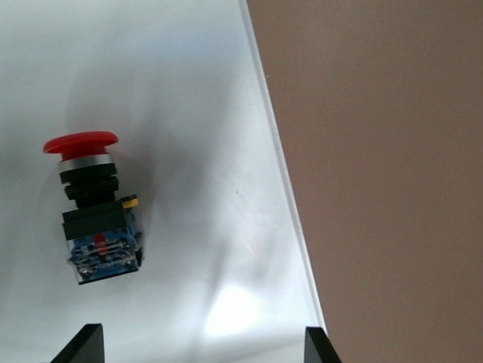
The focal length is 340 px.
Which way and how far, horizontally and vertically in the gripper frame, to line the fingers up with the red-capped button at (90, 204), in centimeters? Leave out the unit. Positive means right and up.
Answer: [-6, 6]
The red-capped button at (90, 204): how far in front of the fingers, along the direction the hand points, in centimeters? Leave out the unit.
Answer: 3
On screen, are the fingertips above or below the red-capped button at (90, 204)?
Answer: below
